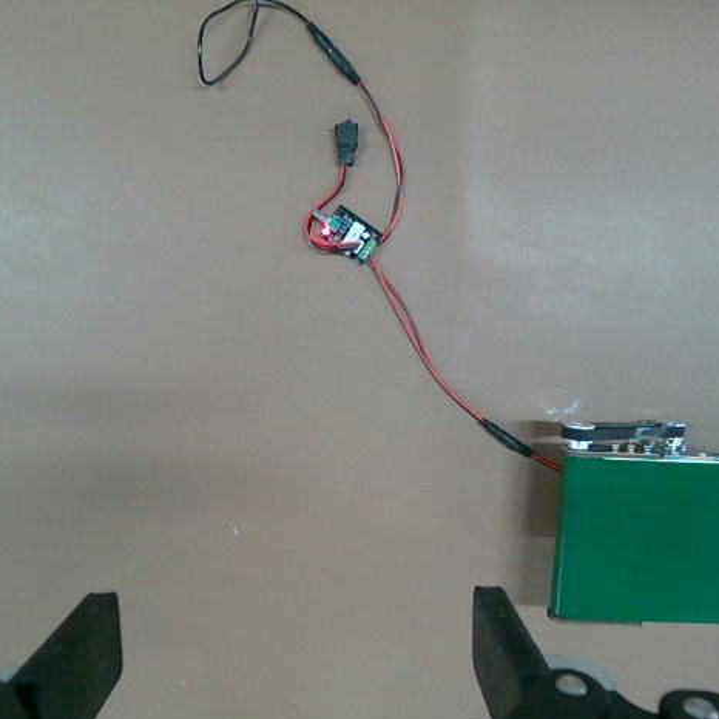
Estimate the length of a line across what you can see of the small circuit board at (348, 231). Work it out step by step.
Actual span ≈ 5.1 cm
Endpoints: (330, 216), (373, 252)
Span in the image = √((373 - 330)² + (252 - 216)²) = 56 px
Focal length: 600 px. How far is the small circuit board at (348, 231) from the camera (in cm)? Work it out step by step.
Distance from the camera = focal length · actual span / span in the image = 600 · 5.1 / 56 = 54.6 cm
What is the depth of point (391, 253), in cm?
56.4
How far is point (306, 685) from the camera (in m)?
0.61
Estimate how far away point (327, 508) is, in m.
0.59
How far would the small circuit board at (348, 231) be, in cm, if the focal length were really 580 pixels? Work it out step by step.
Distance from the camera = focal length · actual span / span in the image = 580 · 5.1 / 56 = 52.8 cm
